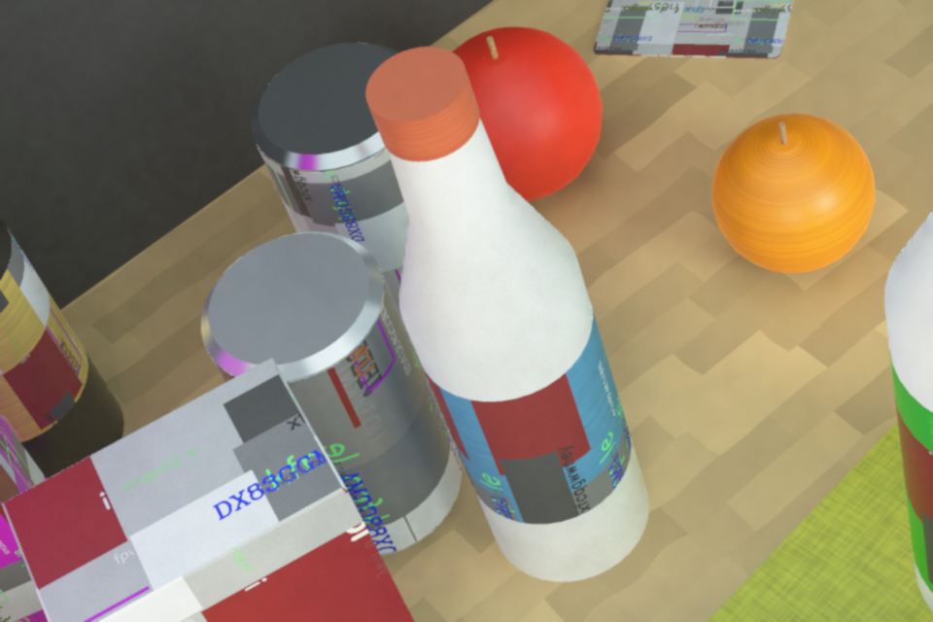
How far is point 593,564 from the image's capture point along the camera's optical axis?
2.330 feet

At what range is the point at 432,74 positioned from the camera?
562 mm

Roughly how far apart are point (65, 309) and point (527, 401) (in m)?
0.308

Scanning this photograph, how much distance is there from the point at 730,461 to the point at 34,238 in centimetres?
31.4

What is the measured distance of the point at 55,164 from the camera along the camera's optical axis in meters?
0.820

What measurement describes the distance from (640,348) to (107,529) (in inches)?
10.44

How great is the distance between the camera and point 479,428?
0.646 m

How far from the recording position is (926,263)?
1.791 feet

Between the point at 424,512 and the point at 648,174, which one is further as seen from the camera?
the point at 648,174

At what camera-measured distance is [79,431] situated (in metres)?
0.782

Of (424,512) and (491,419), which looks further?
(424,512)

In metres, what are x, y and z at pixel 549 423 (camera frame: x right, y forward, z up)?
(0.027, 0.643, -0.037)

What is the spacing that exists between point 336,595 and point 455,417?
0.256ft

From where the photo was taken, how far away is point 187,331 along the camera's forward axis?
840 mm

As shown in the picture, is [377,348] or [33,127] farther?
[33,127]

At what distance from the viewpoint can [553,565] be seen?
70.9 cm

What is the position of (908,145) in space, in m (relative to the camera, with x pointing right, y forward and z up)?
(0.183, 0.809, 0.069)
